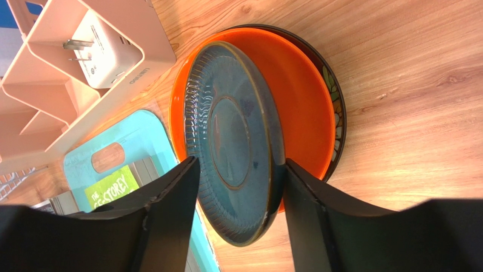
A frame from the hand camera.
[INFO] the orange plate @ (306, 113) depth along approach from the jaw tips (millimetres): 26
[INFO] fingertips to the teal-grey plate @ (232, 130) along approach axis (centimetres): 1.7
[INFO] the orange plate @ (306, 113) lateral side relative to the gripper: right
